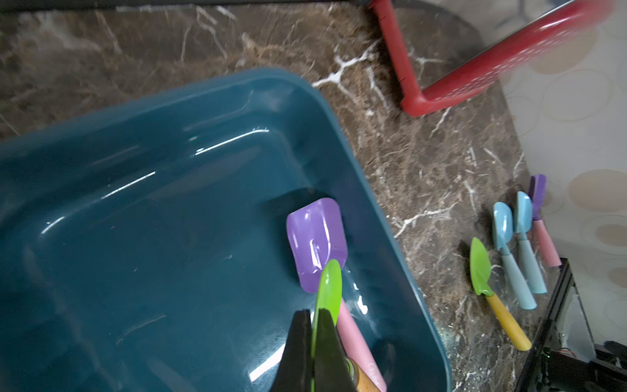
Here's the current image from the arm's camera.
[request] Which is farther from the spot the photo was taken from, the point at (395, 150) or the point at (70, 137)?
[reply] point at (395, 150)
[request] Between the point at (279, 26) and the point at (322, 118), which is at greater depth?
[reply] point at (279, 26)
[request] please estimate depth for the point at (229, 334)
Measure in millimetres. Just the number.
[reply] 195
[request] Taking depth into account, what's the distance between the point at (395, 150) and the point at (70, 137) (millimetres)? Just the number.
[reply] 337
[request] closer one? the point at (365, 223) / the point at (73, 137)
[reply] point at (73, 137)
